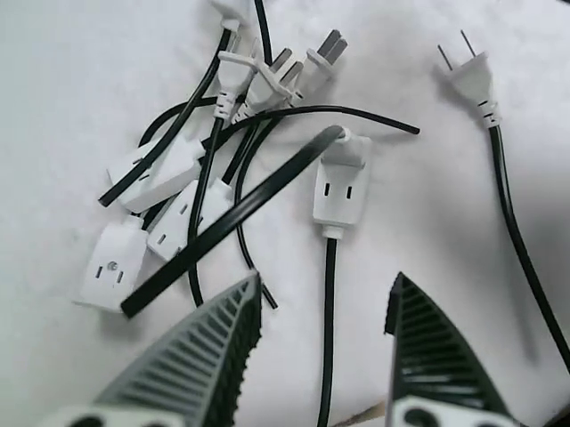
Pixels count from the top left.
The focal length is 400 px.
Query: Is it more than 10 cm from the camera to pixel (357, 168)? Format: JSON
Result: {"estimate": true}
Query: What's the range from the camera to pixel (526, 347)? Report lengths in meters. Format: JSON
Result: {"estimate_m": 0.210}
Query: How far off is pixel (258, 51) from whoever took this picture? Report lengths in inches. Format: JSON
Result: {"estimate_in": 8.7}
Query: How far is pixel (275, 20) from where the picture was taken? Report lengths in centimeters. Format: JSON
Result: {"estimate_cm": 22.0}
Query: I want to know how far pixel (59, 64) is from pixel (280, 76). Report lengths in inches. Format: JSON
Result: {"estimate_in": 5.2}
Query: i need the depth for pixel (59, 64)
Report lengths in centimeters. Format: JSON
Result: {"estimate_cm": 24.0}
